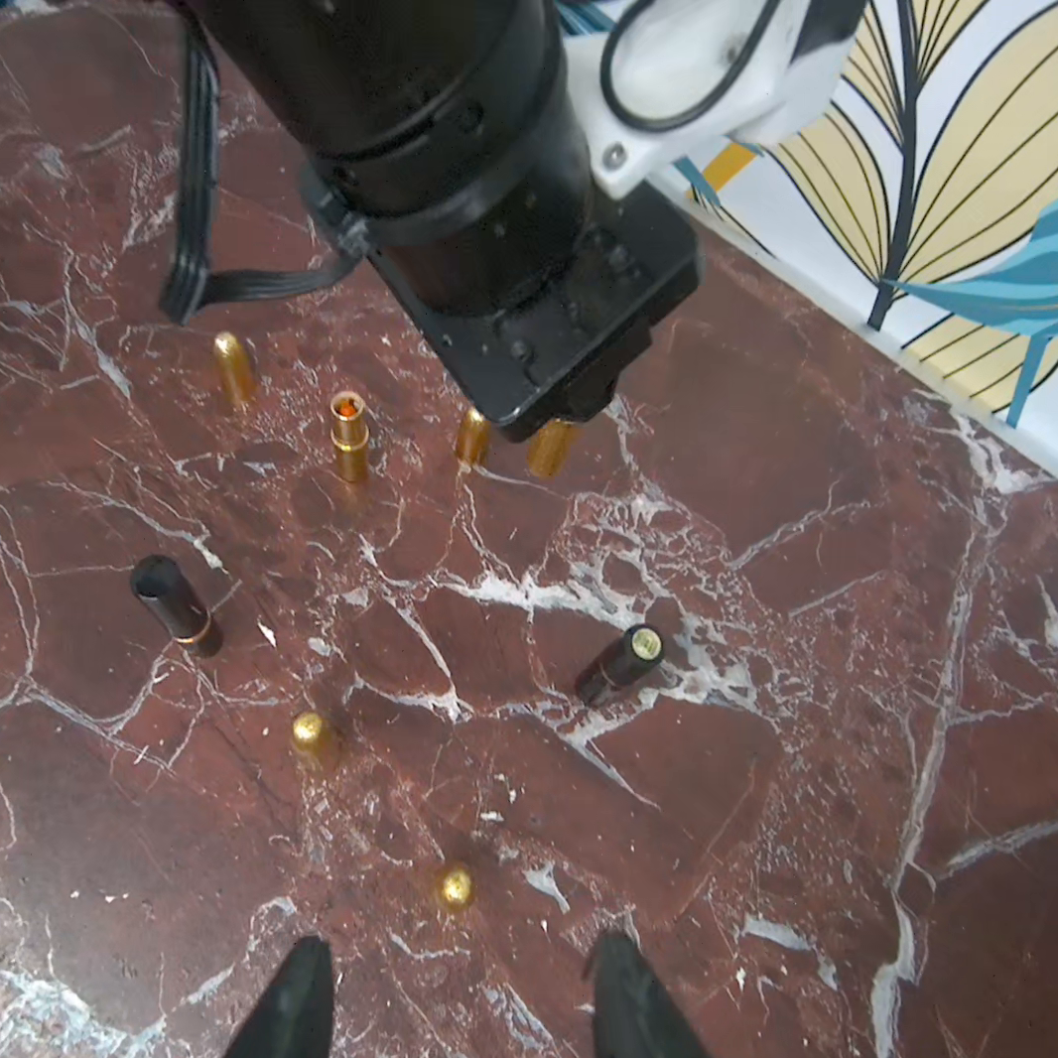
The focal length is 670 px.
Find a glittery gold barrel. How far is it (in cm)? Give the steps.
Position in the image: (346, 411)
Edges: (348, 391), (353, 482)
Span in pixels = √((353 − 348)² + (482 − 391)²) = 91 px
Real span ≈ 5.0 cm
Depth = focal length × real span / span in pixels = 670 × 5.0 / 91 = 36.8 cm
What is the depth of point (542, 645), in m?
0.36
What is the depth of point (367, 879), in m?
0.32
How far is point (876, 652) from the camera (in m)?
0.38
